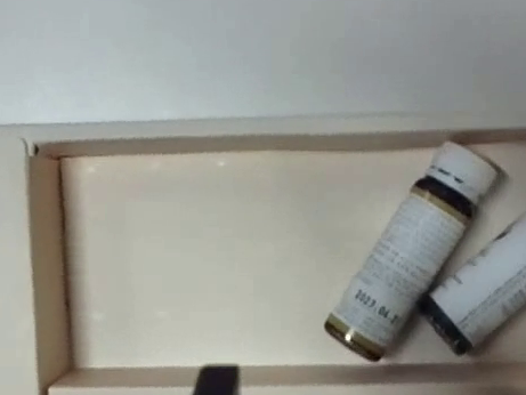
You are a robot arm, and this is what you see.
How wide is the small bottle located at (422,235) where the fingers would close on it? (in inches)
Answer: 0.9 in
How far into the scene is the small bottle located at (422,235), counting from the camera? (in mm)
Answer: 280 mm
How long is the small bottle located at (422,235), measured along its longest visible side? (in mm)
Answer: 77 mm
